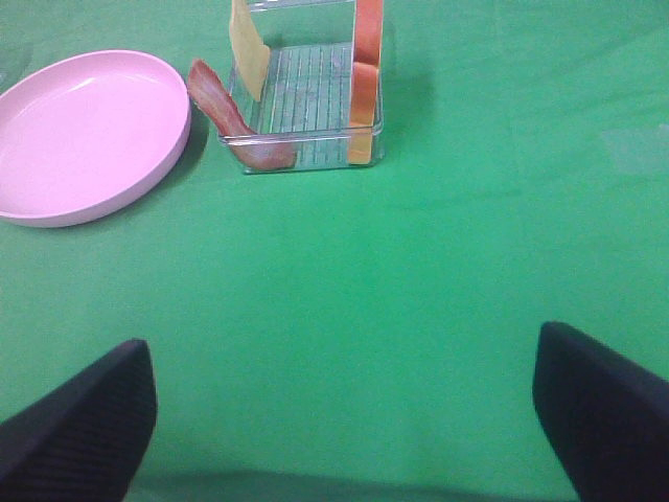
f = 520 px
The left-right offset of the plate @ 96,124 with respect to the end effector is 0.21 metres left.
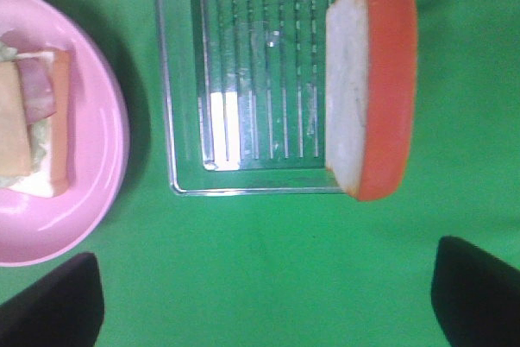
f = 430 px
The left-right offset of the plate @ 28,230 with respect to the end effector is 0.18 metres left.
